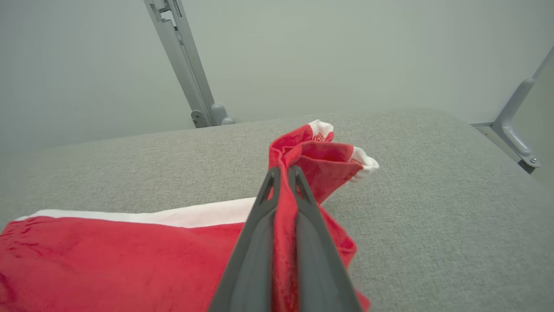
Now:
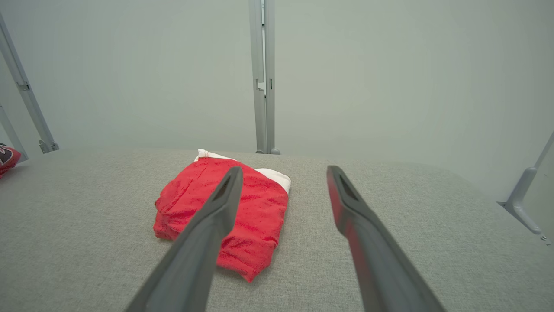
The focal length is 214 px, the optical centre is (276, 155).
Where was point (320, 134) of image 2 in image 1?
[269, 74]
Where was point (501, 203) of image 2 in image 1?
[488, 124]
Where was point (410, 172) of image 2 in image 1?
[392, 133]
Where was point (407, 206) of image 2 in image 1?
[392, 217]
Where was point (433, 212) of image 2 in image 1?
[434, 222]
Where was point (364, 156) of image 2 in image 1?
[330, 94]
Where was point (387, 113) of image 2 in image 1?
[356, 29]
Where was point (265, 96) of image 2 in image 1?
[175, 27]
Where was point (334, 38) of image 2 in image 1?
out of view
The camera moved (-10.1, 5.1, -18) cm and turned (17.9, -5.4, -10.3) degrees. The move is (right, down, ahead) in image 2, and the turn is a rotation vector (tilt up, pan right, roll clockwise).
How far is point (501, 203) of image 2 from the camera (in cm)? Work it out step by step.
Match in image 1: (488, 124)
Lens distortion: too large to triangulate
Estimated depth ≈ 80.4 cm
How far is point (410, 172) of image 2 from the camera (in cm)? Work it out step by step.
Match in image 1: (392, 133)
Lens distortion: small
Corrected for the turn = (392, 133) rotated by (-17.9, 5.4, 10.3) degrees = (420, 226)
Parallax in y = 226 − 172 = 54 px
Pixels from centre = 226 − 155 = 71 px
Depth = (focal length × move down − pixels from centre × move ahead) ÷ parallax = (214 × 5.1 − 71 × (-18)) ÷ 54 = (1091.4 − (-1278)) ÷ 54 = 2369.4 ÷ 54 = 43.9 cm
